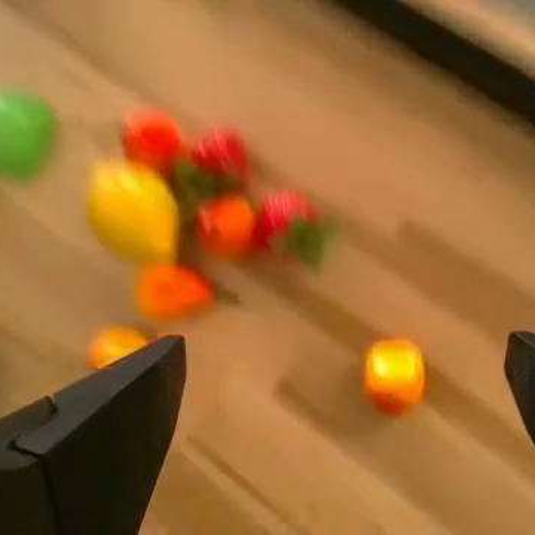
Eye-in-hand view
A graduated filter darkens the photo progressively toward its top edge. Which of the small orange-yellow toy fruit at (394, 372) or the yellow fruit at (130, 199) gets darkened more? the yellow fruit
Which way should I push the small orange-yellow toy fruit at (394, 372) to get it closer to the yellow fruit at (130, 199): right or left, from the camera's view? left
To move the view from the strawberry at (292, 231) over to the small orange-yellow toy fruit at (394, 372), should the camera pan left or right? right
To help a person at the camera spot the yellow fruit at (130, 199), should I tell them it's right or left of the strawberry at (292, 231)? left
